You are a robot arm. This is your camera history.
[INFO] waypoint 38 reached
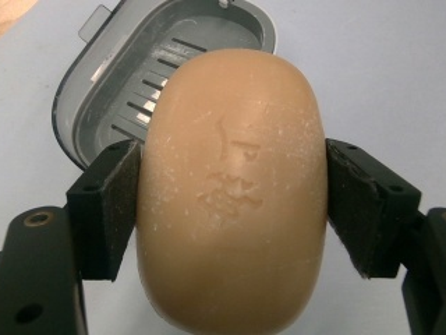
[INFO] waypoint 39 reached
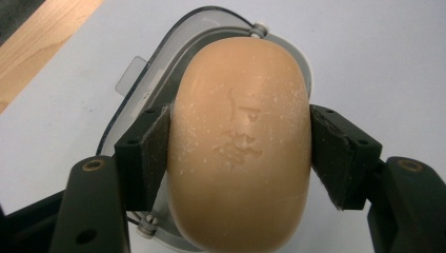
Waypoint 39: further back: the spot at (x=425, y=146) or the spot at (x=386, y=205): spot at (x=425, y=146)
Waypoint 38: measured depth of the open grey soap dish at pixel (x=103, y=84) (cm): 17.0
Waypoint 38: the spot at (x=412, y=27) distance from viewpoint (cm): 22.1
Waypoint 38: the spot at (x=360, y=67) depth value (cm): 21.4
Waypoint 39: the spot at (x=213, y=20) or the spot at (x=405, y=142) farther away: spot at (x=405, y=142)
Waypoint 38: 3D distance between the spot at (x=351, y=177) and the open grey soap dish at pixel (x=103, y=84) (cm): 14.3
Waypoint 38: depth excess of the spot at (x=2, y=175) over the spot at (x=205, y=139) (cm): 10.7
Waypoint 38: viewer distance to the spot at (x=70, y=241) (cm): 6.4
